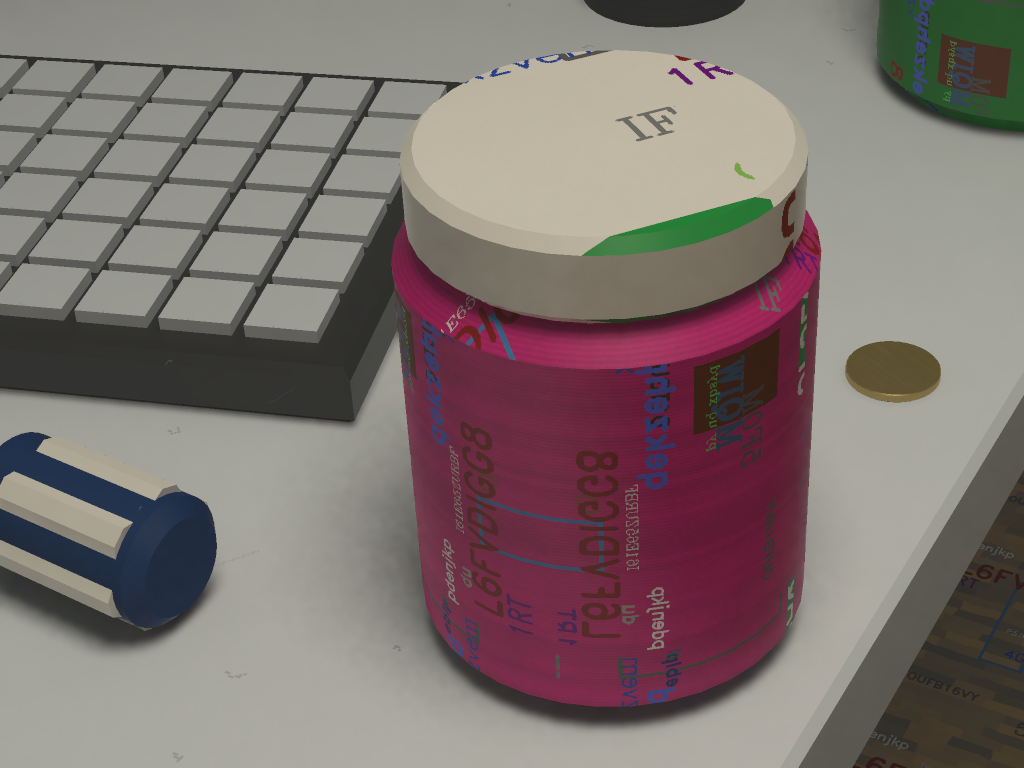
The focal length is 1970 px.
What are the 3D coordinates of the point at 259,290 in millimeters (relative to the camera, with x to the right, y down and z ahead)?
(-55, -20, 427)

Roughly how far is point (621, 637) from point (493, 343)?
0.191 feet

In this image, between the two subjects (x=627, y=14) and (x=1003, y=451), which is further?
(x=627, y=14)

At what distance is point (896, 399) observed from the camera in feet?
1.331

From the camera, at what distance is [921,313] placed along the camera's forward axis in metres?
0.432

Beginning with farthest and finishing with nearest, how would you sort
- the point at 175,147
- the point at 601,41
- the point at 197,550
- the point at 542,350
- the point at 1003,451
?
the point at 601,41 > the point at 175,147 > the point at 1003,451 > the point at 197,550 > the point at 542,350

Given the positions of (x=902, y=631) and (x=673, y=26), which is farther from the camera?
(x=673, y=26)

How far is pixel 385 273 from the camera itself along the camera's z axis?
1.410ft

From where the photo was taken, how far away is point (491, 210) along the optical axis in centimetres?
29.0

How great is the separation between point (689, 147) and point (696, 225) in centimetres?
2.3

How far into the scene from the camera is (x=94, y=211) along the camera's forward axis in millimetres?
452

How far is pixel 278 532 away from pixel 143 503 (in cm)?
3.9

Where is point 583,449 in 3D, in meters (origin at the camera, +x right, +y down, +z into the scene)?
(0.011, 0.010, 0.299)

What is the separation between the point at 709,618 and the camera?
0.324 m

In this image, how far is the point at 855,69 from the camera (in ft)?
1.731

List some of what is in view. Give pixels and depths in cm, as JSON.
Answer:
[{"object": "jar", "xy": [609, 371], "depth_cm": 29.1}]

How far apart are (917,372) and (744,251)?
0.133m

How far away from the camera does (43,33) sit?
1.869 ft
